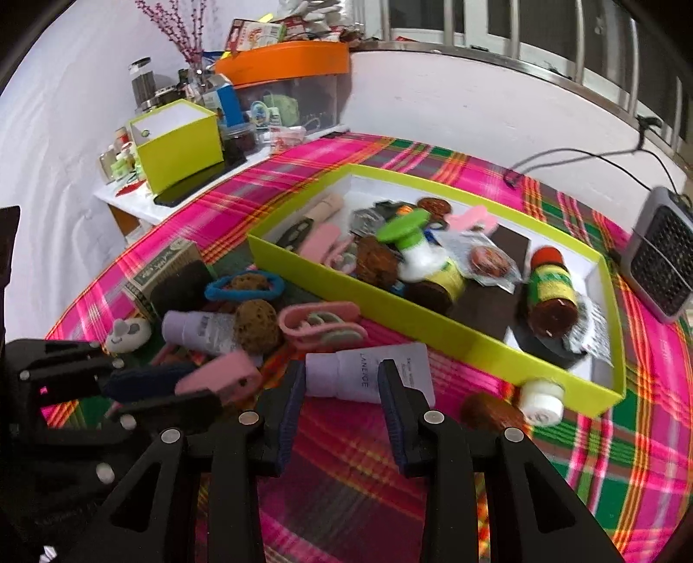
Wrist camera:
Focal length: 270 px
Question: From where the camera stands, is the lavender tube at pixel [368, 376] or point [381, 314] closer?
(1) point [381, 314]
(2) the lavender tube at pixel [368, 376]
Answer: (2) the lavender tube at pixel [368, 376]

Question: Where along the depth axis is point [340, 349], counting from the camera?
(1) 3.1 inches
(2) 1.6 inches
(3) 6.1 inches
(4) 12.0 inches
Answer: (3) 6.1 inches

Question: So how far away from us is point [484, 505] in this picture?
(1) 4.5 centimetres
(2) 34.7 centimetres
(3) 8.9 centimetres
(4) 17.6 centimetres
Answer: (3) 8.9 centimetres

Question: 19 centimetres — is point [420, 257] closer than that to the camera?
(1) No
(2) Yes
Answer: (2) Yes

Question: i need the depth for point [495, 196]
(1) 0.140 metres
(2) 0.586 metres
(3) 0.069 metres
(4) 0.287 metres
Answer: (4) 0.287 metres

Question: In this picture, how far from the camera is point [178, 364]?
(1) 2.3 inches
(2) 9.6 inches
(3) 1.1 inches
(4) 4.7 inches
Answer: (4) 4.7 inches

